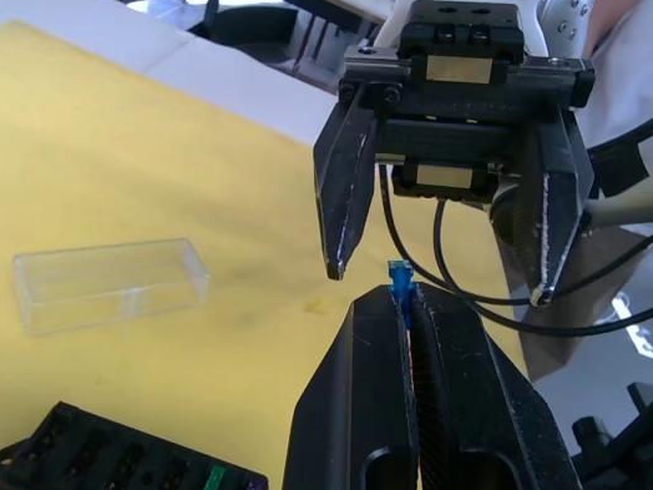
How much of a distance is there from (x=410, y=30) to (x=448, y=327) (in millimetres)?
104

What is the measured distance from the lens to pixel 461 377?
0.065 meters

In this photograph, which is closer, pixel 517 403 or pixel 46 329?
pixel 517 403

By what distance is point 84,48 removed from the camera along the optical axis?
515 mm

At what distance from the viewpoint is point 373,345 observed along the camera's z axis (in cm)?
7.0

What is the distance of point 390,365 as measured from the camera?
0.066m

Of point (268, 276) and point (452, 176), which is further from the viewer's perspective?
point (268, 276)

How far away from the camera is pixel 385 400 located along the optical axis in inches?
2.37

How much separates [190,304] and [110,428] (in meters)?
0.102

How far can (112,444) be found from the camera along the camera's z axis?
0.189m

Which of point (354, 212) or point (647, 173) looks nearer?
point (354, 212)

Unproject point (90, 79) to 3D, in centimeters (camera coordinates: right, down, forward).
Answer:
(-21.8, -15.3, 46.9)

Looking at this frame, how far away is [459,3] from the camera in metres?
0.159

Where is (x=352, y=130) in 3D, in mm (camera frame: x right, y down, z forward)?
(7, -33, 141)

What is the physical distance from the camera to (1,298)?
0.819ft

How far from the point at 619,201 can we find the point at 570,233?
0.679 feet

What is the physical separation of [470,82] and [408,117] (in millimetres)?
23
